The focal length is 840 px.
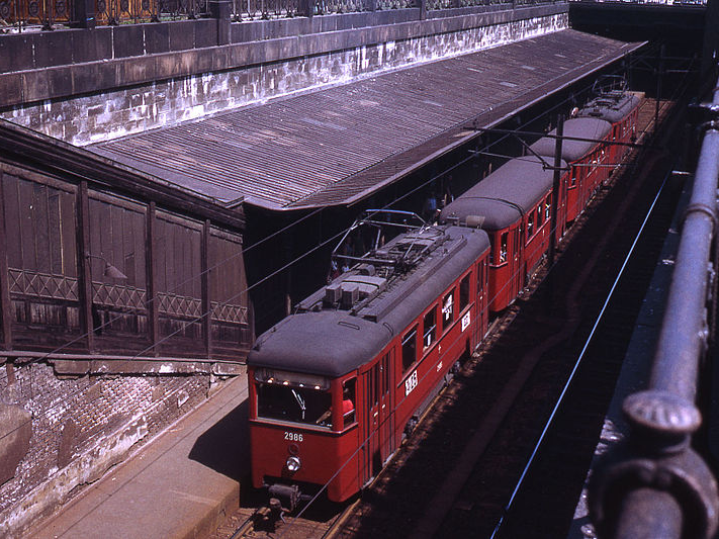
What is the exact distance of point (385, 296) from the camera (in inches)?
482

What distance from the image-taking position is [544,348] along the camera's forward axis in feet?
57.2

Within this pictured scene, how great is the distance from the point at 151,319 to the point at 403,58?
1698 centimetres

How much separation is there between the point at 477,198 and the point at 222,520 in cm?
934

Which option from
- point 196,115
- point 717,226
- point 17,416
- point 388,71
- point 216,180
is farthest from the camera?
point 388,71

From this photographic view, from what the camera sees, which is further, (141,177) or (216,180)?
(216,180)

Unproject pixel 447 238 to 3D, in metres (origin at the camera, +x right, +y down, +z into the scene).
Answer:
(1.58, -0.56, 15.00)

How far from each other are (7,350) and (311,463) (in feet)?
13.6

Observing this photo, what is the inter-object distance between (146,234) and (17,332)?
8.36ft

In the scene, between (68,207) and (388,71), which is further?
(388,71)

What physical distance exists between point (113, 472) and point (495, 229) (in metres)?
8.66

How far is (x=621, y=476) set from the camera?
2178 mm

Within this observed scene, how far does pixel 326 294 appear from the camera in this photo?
12.1 meters

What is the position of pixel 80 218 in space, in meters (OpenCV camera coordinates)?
(-3.82, -0.69, 11.54)

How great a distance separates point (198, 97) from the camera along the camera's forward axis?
1711cm

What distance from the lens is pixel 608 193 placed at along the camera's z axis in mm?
30331

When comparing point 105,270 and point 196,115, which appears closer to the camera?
point 105,270

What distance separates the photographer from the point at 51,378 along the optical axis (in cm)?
1132

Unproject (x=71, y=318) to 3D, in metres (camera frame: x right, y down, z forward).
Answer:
(-3.98, 0.67, 11.65)

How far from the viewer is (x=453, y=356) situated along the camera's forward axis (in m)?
14.9

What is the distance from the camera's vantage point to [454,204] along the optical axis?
717 inches

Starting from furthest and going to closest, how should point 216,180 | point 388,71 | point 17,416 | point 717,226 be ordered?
point 388,71 > point 216,180 > point 17,416 > point 717,226

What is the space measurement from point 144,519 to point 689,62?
4709 cm
